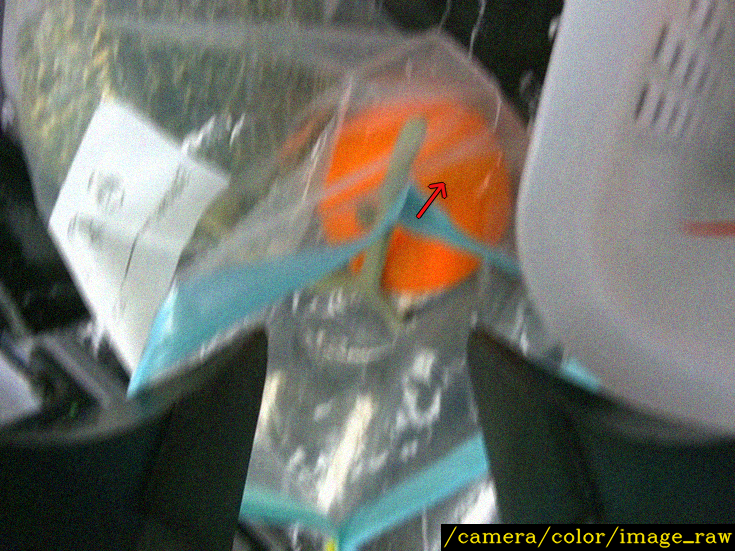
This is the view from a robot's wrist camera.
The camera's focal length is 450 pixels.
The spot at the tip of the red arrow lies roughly 2 inches from the fingertips.
